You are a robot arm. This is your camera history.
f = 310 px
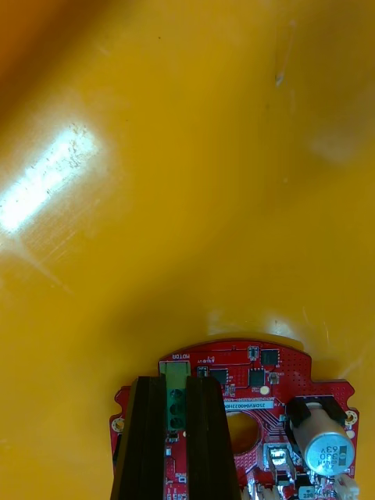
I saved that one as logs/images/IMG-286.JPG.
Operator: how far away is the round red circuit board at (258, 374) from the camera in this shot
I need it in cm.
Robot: 10.7 centimeters
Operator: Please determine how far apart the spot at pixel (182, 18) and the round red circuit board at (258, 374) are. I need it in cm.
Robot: 11.0 centimeters
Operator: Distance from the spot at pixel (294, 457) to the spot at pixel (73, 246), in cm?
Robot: 11.0 centimeters
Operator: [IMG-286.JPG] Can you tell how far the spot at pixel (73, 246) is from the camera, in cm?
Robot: 9.4 centimeters
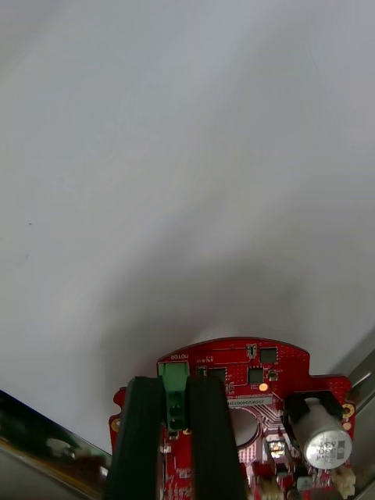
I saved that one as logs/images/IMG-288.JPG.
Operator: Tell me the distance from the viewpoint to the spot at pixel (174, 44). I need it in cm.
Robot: 10.1 centimeters
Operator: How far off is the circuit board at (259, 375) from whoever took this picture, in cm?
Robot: 11.4 centimeters
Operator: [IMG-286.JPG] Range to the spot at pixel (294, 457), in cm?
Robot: 11.2 centimeters
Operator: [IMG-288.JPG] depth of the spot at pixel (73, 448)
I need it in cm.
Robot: 12.7 centimeters
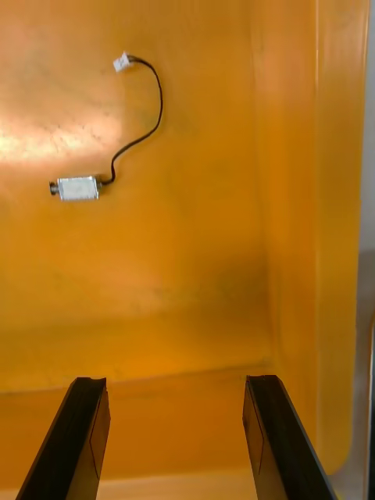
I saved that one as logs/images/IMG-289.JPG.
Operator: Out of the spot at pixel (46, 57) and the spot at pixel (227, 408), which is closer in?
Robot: The spot at pixel (46, 57)
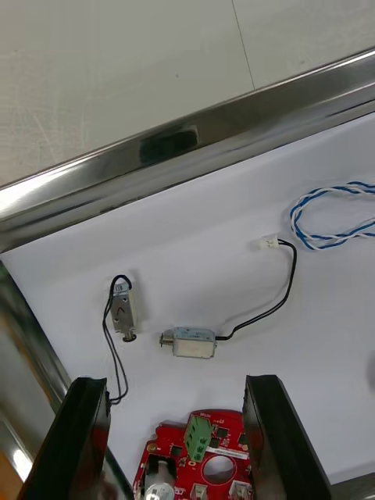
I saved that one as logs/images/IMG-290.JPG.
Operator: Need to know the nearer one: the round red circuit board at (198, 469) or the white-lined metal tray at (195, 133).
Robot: The white-lined metal tray
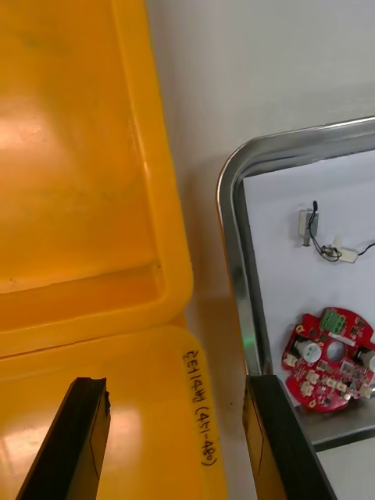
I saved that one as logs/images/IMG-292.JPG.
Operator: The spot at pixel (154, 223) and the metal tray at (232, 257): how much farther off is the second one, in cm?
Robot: 4.6 centimeters
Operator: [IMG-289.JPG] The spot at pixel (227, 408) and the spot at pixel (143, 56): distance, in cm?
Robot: 20.3 centimeters
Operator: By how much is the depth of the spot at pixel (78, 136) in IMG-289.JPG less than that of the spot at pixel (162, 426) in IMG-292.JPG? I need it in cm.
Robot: 10.6 centimeters
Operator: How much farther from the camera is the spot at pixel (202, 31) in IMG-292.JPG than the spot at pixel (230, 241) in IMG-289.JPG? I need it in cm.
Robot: 3.5 centimeters
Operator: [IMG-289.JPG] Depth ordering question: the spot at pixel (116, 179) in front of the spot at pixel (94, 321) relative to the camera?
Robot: Yes
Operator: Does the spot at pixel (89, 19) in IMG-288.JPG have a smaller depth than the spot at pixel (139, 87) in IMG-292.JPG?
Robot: Yes
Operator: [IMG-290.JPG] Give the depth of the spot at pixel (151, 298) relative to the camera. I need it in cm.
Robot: 15.4 centimeters
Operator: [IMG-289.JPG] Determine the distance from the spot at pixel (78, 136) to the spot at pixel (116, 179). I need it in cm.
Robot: 2.9 centimeters
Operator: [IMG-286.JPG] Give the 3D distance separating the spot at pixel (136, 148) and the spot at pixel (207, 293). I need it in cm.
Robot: 5.0 centimeters
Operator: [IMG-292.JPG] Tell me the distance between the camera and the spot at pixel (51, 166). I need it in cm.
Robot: 21.9 centimeters
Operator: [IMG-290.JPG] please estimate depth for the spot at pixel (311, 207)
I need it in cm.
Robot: 14.5 centimeters
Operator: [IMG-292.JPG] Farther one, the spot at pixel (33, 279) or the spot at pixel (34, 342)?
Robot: The spot at pixel (33, 279)
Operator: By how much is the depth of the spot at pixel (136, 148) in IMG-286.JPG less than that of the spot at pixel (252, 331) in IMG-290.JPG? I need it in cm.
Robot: 7.6 centimeters
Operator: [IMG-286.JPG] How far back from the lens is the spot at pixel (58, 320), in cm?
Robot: 10.2 centimeters
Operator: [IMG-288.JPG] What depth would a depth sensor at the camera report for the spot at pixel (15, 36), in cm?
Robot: 9.3 centimeters
